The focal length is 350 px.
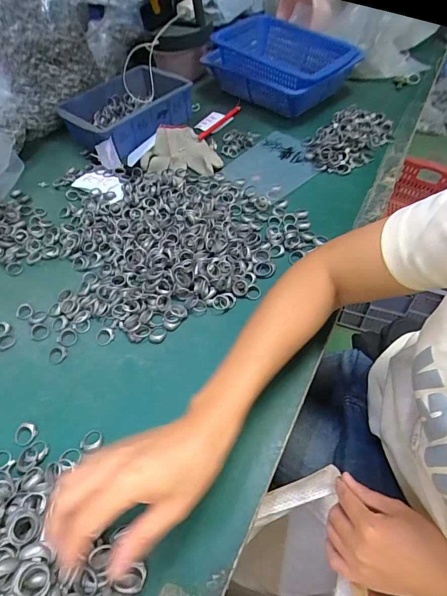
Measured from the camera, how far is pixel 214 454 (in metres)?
0.27

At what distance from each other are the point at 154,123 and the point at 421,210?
24.78 inches

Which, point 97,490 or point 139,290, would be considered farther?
point 139,290

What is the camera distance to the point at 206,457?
0.868 ft

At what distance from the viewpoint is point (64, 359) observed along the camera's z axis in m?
0.45

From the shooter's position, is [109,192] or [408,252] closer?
[408,252]

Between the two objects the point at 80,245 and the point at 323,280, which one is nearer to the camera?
the point at 323,280

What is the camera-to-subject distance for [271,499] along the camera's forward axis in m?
0.39

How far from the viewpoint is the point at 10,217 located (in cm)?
61.8

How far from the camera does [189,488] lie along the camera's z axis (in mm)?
251

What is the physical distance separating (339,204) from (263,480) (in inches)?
16.80

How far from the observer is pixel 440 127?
1993 mm

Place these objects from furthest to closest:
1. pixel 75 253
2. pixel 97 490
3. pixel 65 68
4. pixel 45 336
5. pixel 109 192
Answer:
pixel 65 68
pixel 109 192
pixel 75 253
pixel 45 336
pixel 97 490

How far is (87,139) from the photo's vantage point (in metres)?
0.73

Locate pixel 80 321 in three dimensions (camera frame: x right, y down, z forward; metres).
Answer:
(-0.192, 0.032, 0.478)

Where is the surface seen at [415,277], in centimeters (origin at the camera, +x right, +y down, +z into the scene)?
(16.6, -1.8, 30.6)

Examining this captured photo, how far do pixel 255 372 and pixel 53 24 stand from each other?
2.913 feet

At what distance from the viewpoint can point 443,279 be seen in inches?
11.68

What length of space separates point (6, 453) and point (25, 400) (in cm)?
5.9

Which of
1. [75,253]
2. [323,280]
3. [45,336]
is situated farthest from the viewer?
[75,253]

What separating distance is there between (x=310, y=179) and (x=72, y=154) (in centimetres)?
53.1

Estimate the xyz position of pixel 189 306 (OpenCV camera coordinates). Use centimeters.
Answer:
(-4.6, 1.1, 47.4)

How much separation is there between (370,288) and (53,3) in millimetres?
945
